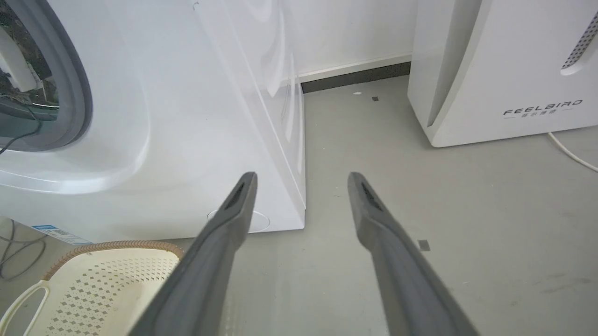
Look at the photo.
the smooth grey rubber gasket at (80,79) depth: 227 mm
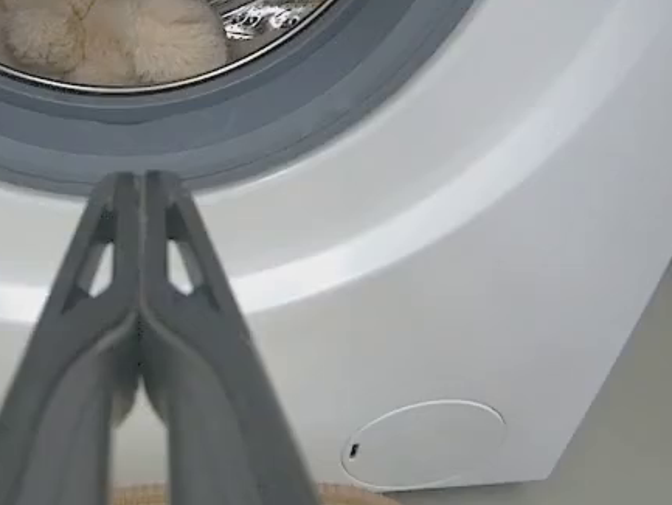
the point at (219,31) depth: 451 mm
